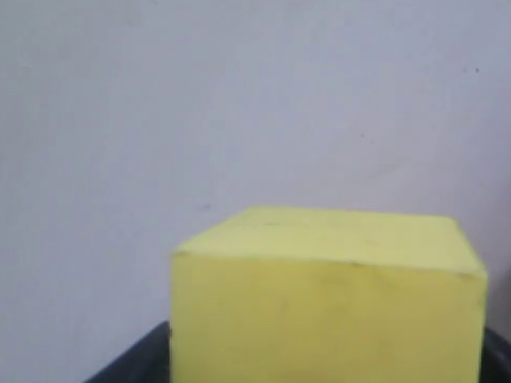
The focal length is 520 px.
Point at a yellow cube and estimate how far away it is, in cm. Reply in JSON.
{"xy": [325, 346], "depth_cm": 8.7}
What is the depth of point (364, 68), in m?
0.191
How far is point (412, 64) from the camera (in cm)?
18.6
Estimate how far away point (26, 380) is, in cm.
26.1
